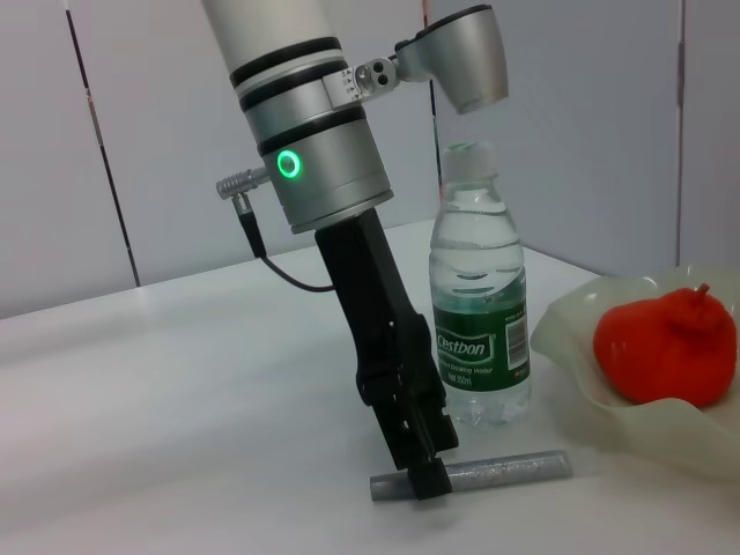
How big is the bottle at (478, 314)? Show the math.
Actual size ≈ 18.0 cm
Opposite edges: (471, 143), (484, 426)
Apparent size = √((484 - 471)² + (426 - 143)²) = 283 px
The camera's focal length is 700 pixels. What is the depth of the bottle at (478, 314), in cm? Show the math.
Depth = focal length × actual size / apparent size = 700 × 18.0 / 283 = 44.5 cm
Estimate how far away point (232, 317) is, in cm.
70.0
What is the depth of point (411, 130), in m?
0.913
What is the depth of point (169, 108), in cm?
80.1
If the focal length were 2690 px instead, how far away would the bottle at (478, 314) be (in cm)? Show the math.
Depth = focal length × actual size / apparent size = 2690 × 18.0 / 283 = 171.1 cm
